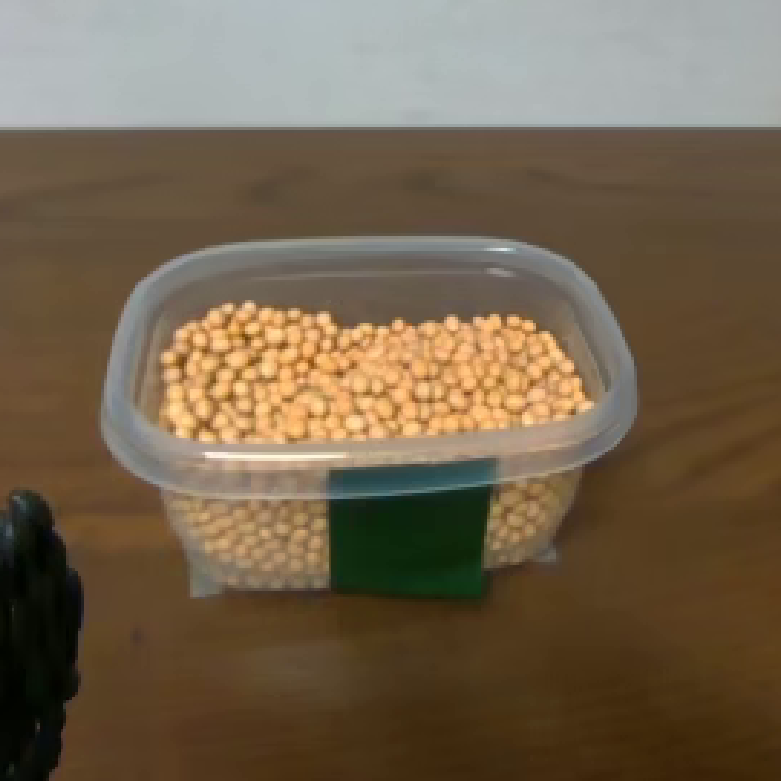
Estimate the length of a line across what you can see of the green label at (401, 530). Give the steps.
Actual size ≈ 4.5 cm
Endpoints: (329, 530), (485, 530)
Size in the image = 485 - 329 = 156 px
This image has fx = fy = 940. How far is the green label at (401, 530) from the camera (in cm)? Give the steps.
Distance from the camera = focal length * actual size / size in the image = 940 * 4.5 / 156 = 27.1 cm
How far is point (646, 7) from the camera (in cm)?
62.4
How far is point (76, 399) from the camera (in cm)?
36.5
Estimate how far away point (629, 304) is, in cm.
45.2
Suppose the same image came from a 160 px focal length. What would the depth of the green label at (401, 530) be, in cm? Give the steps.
Distance from the camera = focal length * actual size / size in the image = 160 * 4.5 / 156 = 4.6 cm
